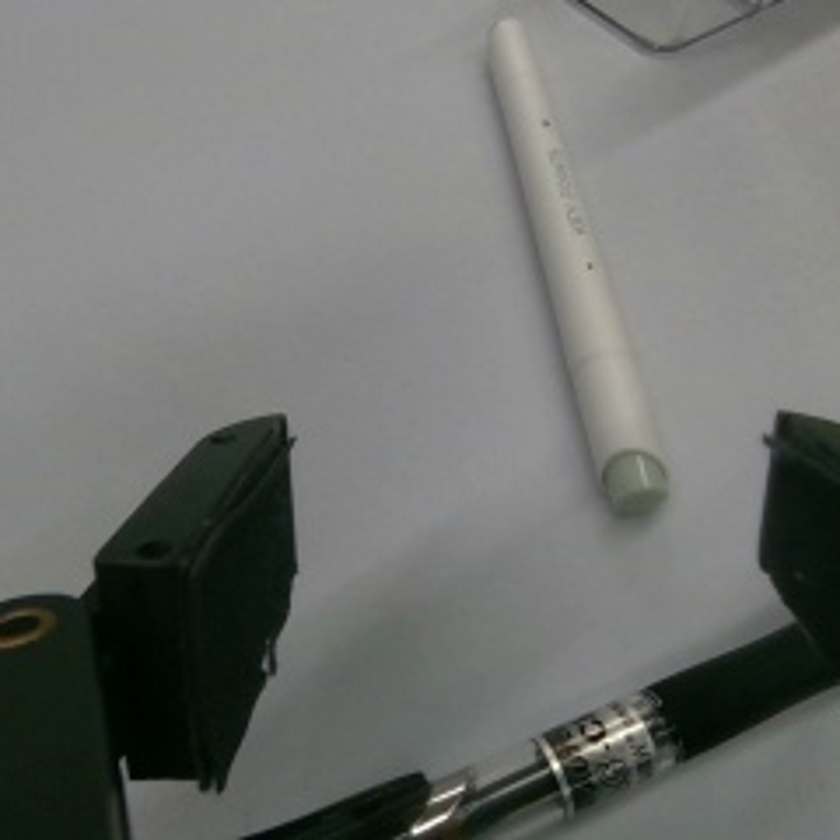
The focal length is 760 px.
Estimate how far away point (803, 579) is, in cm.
8.7
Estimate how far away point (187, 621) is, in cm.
6.5
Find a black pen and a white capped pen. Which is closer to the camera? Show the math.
Black pen: at (652, 719), depth ≈ 11.2 cm
White capped pen: at (579, 264), depth ≈ 15.9 cm
Comparison: 11.2 < 15.9
Closer: black pen
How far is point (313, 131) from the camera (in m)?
0.197
